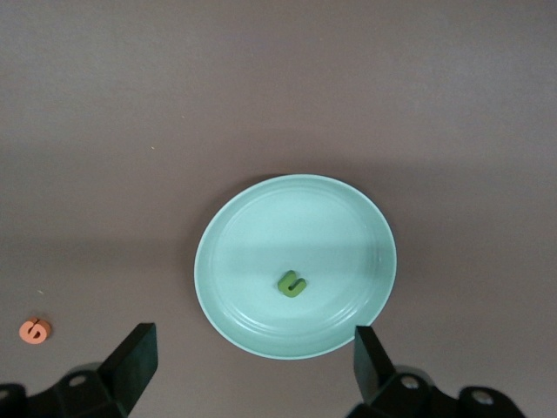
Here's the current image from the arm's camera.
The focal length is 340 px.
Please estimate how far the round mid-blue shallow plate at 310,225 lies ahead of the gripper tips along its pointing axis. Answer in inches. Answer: 6.9 in
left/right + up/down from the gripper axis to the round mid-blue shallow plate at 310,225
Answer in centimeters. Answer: 4.2 cm to the right, 2.4 cm up
